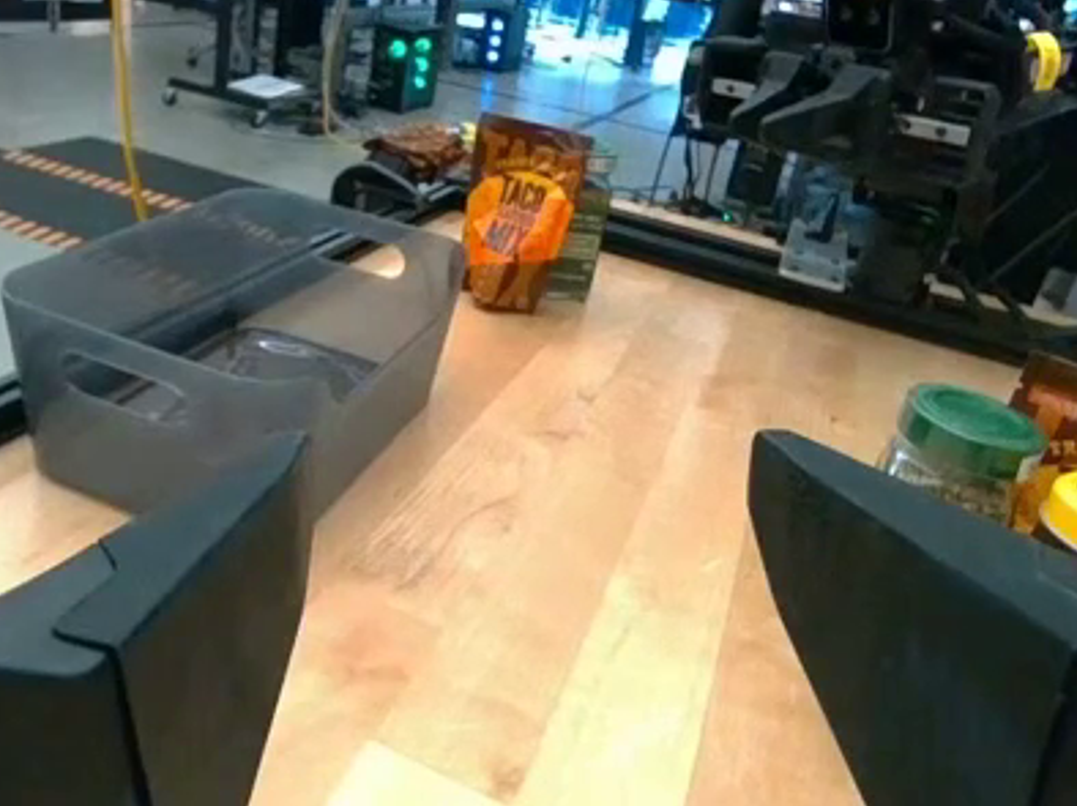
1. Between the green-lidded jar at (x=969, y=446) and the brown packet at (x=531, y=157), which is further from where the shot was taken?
brown packet
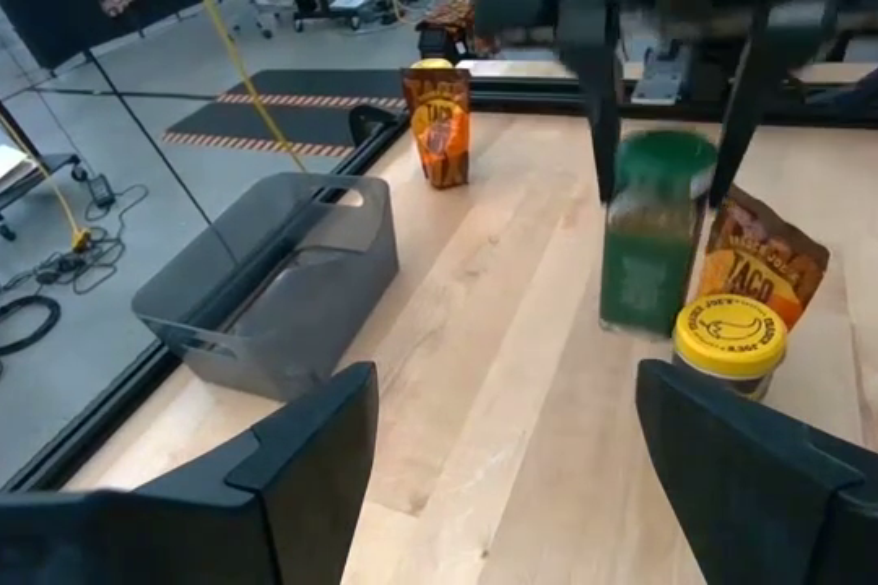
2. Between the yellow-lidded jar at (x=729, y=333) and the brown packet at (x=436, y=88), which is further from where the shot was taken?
brown packet
